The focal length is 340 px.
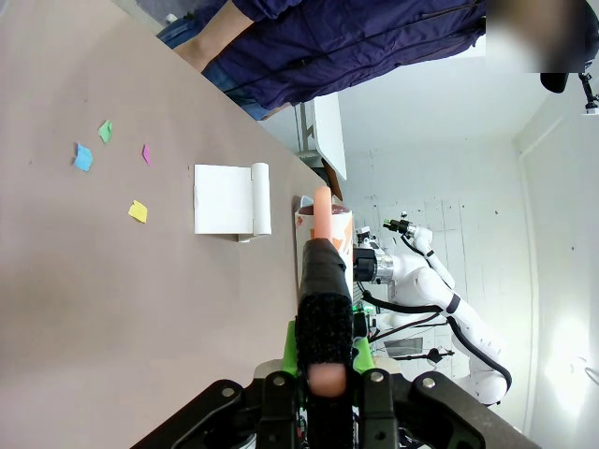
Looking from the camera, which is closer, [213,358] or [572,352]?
[213,358]

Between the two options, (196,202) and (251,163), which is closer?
(196,202)

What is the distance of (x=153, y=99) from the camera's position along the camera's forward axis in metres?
0.388

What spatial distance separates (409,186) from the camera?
3811mm

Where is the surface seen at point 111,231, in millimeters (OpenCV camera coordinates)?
(-196, 2, 318)

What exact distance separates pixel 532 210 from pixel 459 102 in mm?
1490

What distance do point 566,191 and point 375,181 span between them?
2.187 metres

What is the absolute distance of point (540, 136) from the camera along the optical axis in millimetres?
2748

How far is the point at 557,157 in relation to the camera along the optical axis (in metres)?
2.504

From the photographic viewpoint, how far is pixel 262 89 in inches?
29.00

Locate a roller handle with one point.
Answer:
[325, 291]

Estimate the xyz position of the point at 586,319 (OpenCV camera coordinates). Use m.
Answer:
(2.445, 0.765, 2.085)

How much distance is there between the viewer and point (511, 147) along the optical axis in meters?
3.377

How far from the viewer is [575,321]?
2266 mm

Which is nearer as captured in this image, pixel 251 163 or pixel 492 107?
pixel 251 163

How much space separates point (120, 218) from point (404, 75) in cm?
281.6

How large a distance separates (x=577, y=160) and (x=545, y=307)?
1.604m

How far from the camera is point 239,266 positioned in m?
0.581
